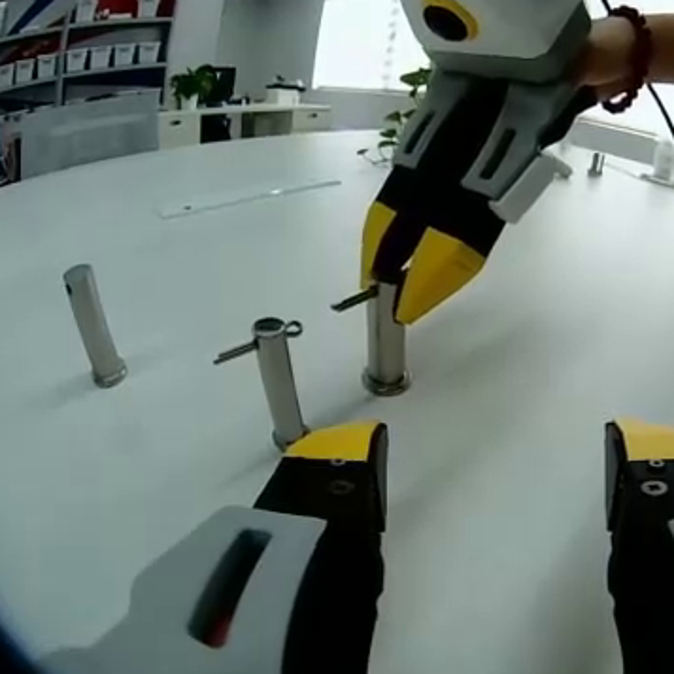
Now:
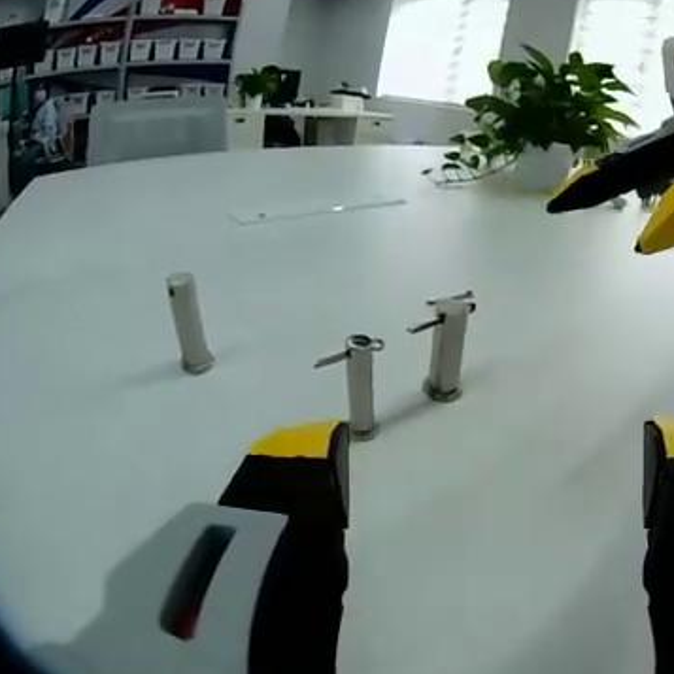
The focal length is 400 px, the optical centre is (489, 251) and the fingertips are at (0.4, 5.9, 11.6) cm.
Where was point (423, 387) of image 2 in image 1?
[363, 379]
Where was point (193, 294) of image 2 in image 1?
[93, 291]
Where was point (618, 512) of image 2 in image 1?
[582, 507]
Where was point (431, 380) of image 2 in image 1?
[371, 370]
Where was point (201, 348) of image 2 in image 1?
[109, 354]
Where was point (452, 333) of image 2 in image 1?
[388, 310]
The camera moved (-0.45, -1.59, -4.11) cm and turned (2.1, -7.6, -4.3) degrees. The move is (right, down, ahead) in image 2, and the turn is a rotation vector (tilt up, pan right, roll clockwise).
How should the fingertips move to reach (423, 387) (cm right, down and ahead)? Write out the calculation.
Same point in image 1: (363, 379)
Lens distortion: too large to triangulate
Depth by eye ≈ 25.0 cm
Right of the camera ≈ -4.3 cm
Down from the camera ≈ 9.0 cm
From the fingertips = (right, down, depth) - fingertips = (-4.3, 9.0, 25.0) - (0.4, 5.9, 11.6) = (-4.7, 3.1, 13.4) cm
Between the fingers? no
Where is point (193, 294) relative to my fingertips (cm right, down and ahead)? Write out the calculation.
Same point in image 1: (93, 291)
Lens distortion: too large to triangulate
Depth by eye ≈ 19.5 cm
Right of the camera ≈ -18.2 cm
Down from the camera ≈ 2.7 cm
From the fingertips = (right, down, depth) - fingertips = (-18.2, 2.7, 19.5) - (0.4, 5.9, 11.6) = (-18.6, -3.2, 7.9) cm
Between the fingers? no
